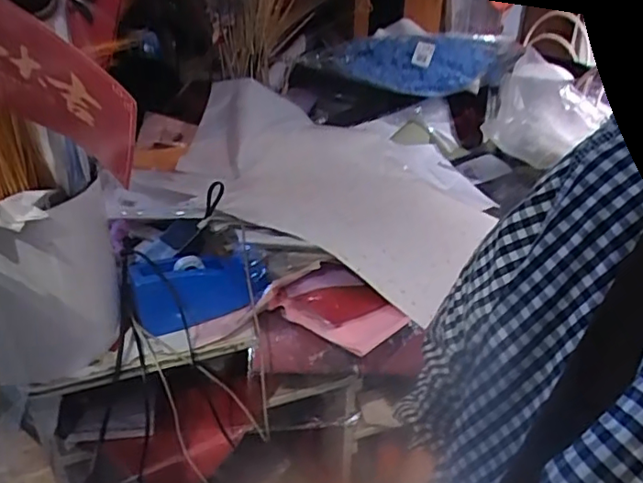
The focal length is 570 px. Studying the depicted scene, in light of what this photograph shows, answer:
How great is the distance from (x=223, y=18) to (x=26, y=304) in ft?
2.290

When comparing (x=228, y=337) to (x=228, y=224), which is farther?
(x=228, y=224)

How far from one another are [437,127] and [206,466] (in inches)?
36.58

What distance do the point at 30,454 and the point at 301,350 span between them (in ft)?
3.595

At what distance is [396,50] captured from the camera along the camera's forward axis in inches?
51.04

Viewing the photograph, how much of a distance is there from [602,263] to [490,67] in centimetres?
122.1

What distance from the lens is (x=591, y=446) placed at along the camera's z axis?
7.56 inches

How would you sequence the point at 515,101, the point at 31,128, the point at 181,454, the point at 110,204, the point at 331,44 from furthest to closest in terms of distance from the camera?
the point at 331,44, the point at 515,101, the point at 110,204, the point at 181,454, the point at 31,128

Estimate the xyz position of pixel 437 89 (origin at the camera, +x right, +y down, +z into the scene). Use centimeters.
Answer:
(26.5, -34.8, 131.5)

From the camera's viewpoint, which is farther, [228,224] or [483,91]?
[483,91]

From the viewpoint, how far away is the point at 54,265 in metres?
0.743

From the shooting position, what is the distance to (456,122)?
1.409 meters

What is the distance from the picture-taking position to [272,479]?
109.5 centimetres

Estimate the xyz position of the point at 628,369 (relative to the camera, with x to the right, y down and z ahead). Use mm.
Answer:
(118, 49, 221)

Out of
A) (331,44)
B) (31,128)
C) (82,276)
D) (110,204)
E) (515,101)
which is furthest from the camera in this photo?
(331,44)

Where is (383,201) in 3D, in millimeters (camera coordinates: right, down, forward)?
(128, -82, 1180)

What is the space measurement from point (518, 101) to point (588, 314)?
107.5 cm

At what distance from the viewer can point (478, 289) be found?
306 mm

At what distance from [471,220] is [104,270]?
68.7cm

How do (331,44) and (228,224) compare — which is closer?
(228,224)

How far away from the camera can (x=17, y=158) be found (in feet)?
2.131

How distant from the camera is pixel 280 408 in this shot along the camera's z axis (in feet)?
3.350

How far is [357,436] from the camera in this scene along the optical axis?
1.166 m
